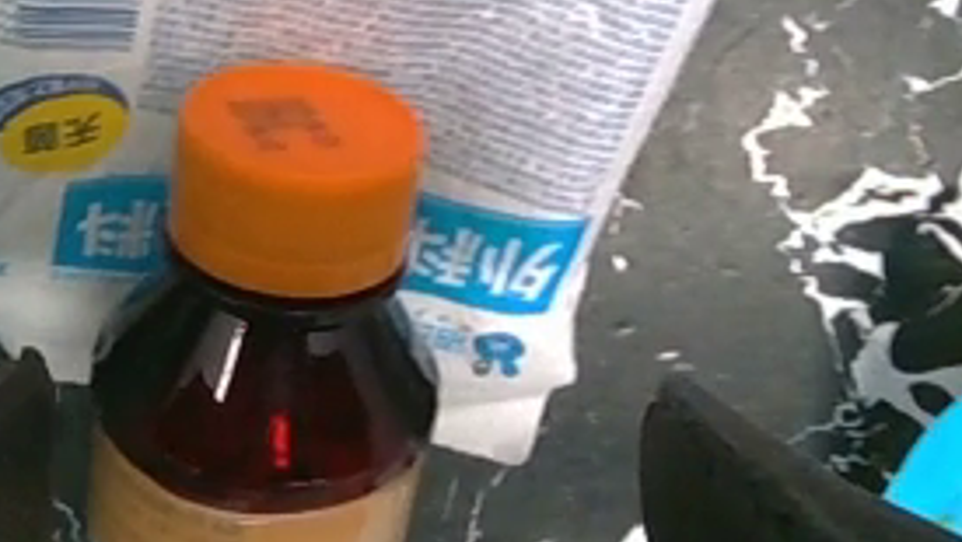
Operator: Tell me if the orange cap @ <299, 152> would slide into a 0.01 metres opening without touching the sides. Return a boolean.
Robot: False
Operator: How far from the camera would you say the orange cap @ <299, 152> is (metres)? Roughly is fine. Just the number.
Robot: 0.15
